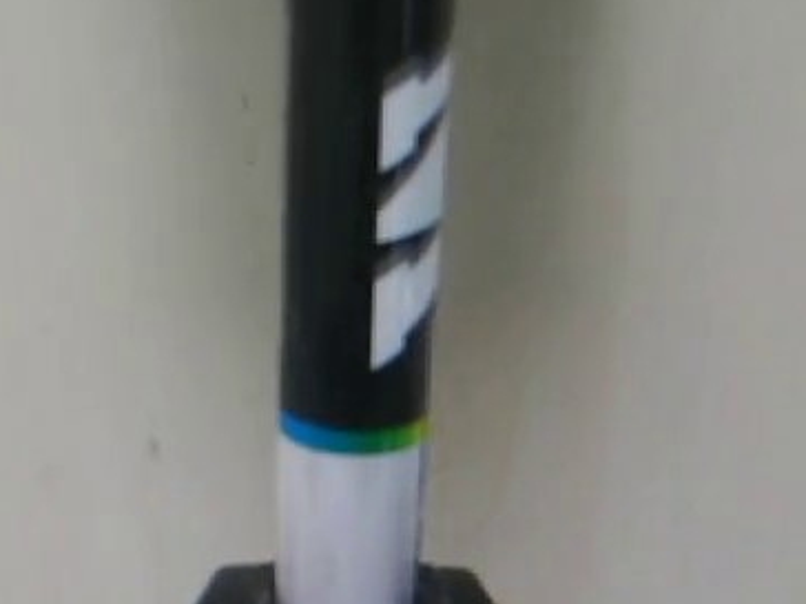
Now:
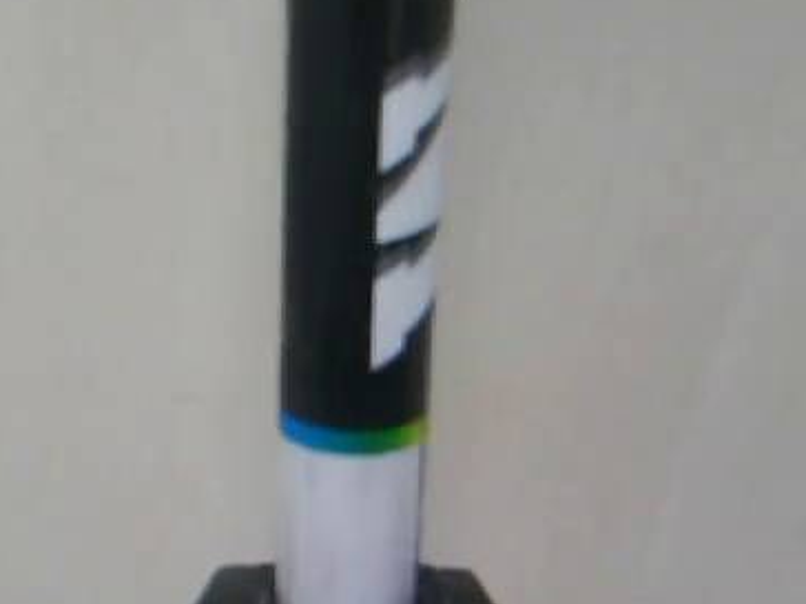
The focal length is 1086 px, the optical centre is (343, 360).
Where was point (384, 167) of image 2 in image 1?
moved
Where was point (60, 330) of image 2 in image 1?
out of view
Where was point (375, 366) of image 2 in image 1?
moved
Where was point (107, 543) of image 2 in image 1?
out of view
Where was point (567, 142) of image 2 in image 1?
out of view
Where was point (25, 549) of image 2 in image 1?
out of view
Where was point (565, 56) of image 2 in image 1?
out of view
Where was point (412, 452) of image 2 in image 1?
moved
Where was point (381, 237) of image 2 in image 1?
moved
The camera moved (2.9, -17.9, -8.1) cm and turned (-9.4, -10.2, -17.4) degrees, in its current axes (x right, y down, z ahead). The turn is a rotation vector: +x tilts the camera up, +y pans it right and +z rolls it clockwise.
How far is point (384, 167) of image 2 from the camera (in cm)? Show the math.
In image 1: it moved, so can't triangulate
Depth ≈ 8.5 cm
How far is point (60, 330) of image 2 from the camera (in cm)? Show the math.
In image 1: out of view, so can't triangulate
Depth ≈ 17.1 cm
